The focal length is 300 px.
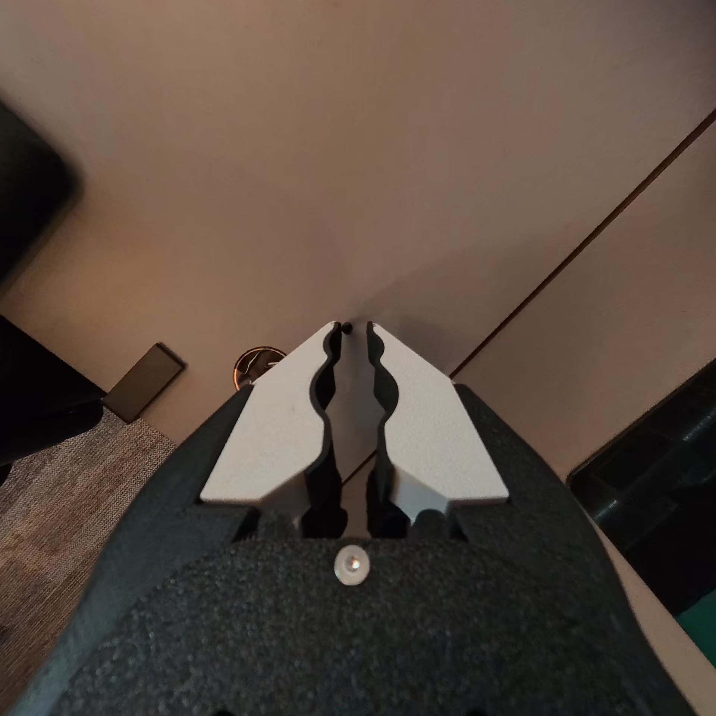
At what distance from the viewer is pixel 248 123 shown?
14.3cm

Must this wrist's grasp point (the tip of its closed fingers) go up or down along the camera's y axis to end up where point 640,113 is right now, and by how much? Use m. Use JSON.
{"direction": "up", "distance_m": 0.110}

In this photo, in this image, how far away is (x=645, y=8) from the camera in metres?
0.145

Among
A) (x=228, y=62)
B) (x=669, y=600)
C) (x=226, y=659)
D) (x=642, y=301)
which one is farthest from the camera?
(x=669, y=600)

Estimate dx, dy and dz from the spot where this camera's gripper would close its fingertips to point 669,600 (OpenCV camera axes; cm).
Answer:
(22.8, 19.2, 6.6)

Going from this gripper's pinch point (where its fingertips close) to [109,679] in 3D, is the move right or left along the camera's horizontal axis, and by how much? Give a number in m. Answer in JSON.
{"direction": "left", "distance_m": 0.031}

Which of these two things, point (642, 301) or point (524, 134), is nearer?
point (524, 134)

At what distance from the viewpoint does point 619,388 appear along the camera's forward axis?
18.3 cm

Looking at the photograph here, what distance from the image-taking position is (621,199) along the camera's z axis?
16.2 centimetres

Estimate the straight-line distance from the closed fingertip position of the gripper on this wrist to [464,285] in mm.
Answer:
66

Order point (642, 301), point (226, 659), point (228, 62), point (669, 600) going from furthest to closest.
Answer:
point (669, 600)
point (642, 301)
point (228, 62)
point (226, 659)

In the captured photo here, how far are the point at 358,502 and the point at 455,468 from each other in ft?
0.440

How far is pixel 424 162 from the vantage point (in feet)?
0.498

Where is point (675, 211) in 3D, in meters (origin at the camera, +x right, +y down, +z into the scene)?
(0.174, -0.080, 0.164)

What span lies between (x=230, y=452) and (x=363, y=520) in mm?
143

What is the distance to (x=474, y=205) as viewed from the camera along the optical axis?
0.157 m

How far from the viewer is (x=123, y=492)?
2.978 ft

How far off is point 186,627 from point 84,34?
0.223 m

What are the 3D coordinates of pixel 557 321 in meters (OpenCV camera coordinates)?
(0.114, -0.021, 0.172)

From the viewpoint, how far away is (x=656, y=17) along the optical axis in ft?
0.478

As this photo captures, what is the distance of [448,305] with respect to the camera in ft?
0.547

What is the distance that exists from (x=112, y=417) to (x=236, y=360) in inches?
37.77

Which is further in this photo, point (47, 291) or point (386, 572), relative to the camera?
point (47, 291)

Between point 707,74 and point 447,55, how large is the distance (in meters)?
0.134

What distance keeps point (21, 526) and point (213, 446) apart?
137.2cm

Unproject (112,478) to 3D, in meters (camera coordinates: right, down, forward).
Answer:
(-0.734, 0.360, 0.896)
